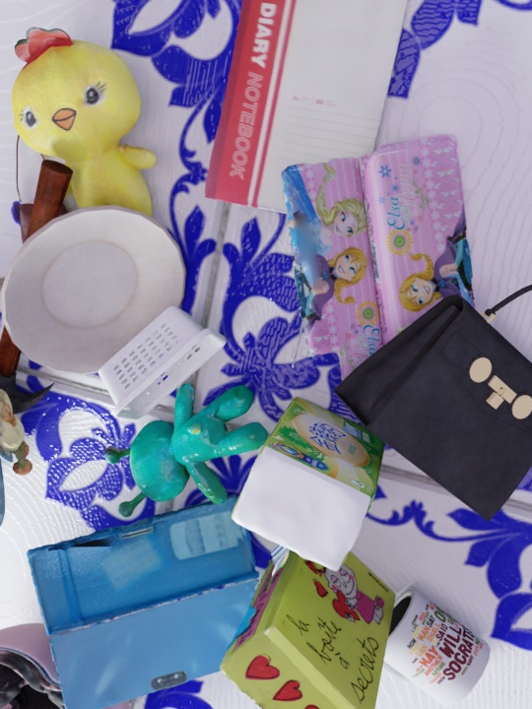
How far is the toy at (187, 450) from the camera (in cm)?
92.8
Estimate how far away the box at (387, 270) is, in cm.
82.8
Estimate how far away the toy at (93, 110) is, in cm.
88.5
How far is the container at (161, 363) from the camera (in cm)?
91.1
